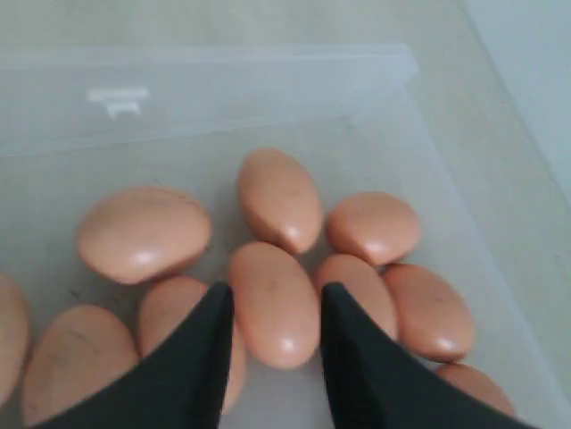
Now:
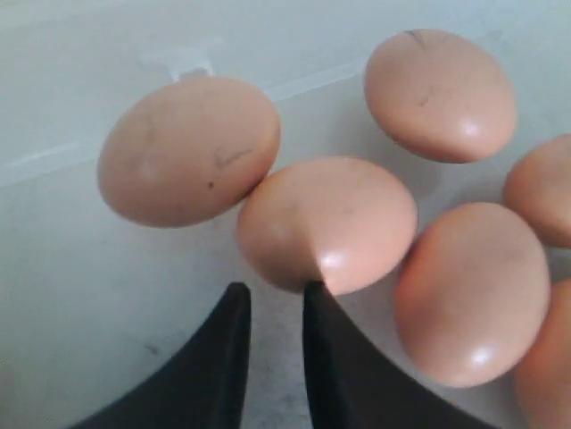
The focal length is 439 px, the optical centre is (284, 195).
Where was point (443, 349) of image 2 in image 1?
[256, 306]
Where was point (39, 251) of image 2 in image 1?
out of view
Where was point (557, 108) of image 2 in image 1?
[381, 180]
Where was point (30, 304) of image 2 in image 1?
out of view
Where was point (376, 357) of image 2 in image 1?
on the gripper
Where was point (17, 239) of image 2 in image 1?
out of view
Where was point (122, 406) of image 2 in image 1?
on the gripper
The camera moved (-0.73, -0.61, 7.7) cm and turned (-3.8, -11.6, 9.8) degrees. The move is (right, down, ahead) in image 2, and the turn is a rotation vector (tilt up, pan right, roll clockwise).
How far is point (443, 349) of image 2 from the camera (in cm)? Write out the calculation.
Match in image 1: (256, 306)
Lens distortion: small
With the camera's turn undone = (256, 306) rotated by (3.8, 11.6, -9.8) degrees = (362, 272)
Parallax in x = 362 - 443 = -81 px
Pixels from centre = 362 - 284 = 78 px
Depth = (focal length * move right - pixels from centre * move ahead) / parallax = (439 * (-0.73) - 78 * 7.7) / (-81) = (-320.47 - 600.6) / (-81) = -921.07 / (-81) = 11.4 cm
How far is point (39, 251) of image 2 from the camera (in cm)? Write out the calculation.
Match in image 1: out of view, so can't triangulate
Estimated depth ≈ 15.3 cm
